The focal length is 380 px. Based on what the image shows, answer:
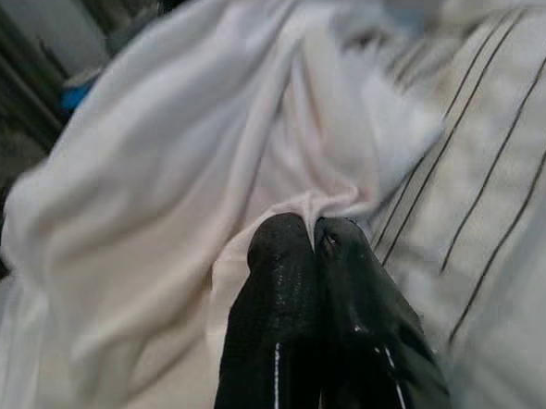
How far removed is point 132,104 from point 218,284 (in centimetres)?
7.1

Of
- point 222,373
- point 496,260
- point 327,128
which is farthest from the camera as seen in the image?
point 327,128

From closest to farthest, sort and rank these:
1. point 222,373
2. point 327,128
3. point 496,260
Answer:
point 222,373 → point 496,260 → point 327,128

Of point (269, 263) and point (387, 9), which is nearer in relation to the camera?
point (269, 263)

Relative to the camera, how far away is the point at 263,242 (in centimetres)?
8.8

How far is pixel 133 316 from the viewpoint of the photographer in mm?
116

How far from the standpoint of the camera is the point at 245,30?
0.141 m

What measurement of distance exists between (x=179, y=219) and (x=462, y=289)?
0.278 feet

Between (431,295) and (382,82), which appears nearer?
(431,295)

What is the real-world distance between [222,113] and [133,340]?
0.263 ft

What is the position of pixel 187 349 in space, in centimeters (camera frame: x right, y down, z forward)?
(-2.6, 4.3, 11.3)

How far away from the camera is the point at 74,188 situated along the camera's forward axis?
121 millimetres

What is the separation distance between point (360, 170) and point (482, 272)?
0.132 feet

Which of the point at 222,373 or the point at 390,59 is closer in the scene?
the point at 222,373

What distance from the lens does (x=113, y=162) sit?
0.122m

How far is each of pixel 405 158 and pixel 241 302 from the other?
0.212 feet

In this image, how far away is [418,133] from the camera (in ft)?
0.355

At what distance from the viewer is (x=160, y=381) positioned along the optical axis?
11.3 cm

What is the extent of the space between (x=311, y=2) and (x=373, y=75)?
0.147 feet

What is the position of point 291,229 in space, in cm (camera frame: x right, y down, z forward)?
(0.4, 0.6, 9.3)

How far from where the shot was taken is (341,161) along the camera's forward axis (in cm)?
10.9

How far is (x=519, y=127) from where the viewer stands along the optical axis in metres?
0.097

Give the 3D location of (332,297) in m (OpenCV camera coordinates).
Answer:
(0.011, 0.017, 0.069)
